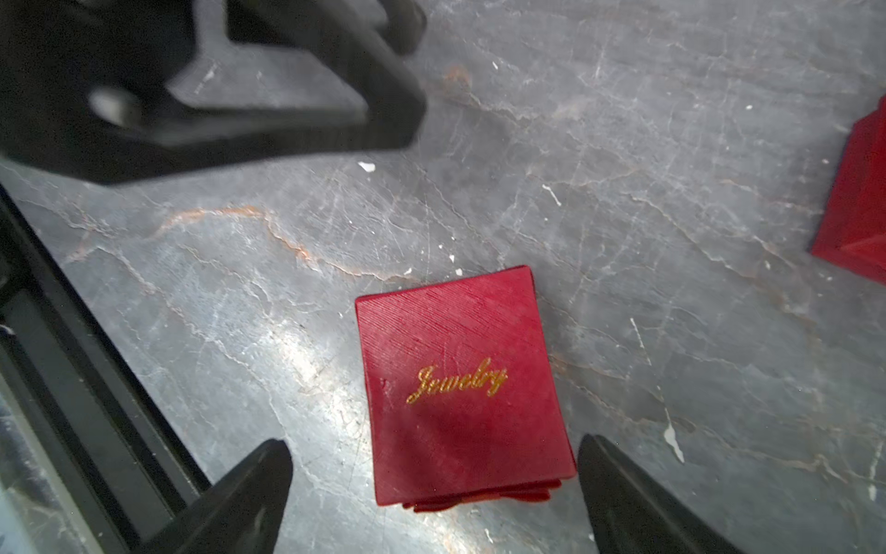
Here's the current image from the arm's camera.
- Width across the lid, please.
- 8.2 centimetres.
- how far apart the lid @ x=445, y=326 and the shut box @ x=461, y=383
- 2.4 centimetres.
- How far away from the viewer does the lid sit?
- 14.1 centimetres.
